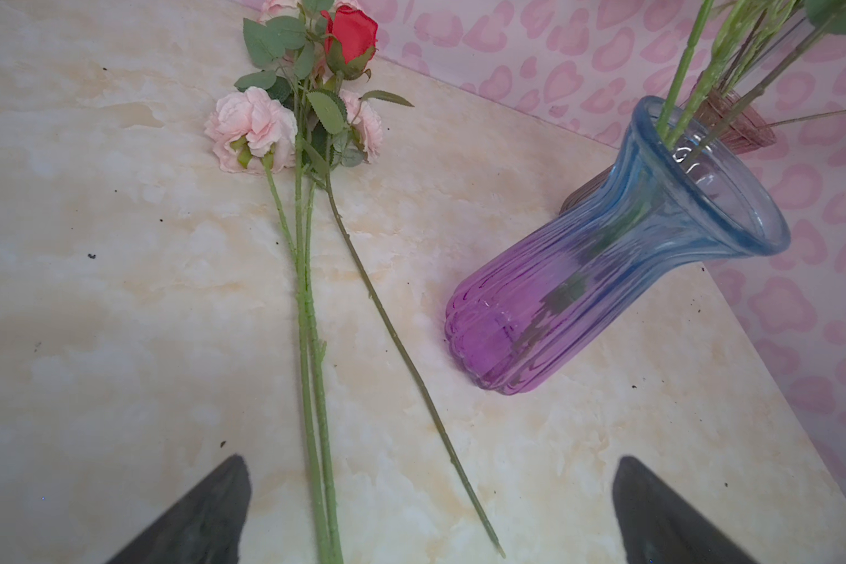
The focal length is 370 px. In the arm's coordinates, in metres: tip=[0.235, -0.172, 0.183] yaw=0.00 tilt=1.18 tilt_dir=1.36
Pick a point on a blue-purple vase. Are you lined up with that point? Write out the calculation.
Blue-purple vase: pixel (572, 302)
Spot straight below the gripper: (287, 537)
Gap right in the image ≈ 0.133 m
Gap up in the image ≈ 0.115 m
Image right, in the arm's axes = (cos(yaw), sin(yaw)) = (cos(0.00), sin(0.00)) = (1.000, 0.000)
Image up, in the arm's axes = (-sin(yaw), cos(yaw)) = (0.000, 1.000)
Move = gap right · image right + gap up · image up = 0.133 · (1.000, 0.000) + 0.115 · (0.000, 1.000) = (0.133, 0.115) m
Target = tip + move = (0.235, -0.172) + (0.133, 0.115) = (0.368, -0.057) m
Length of the move = √(0.133² + 0.115²) = 0.176 m
Lined up (within 0.02 m)? 0.176 ≥ 0.02, so no
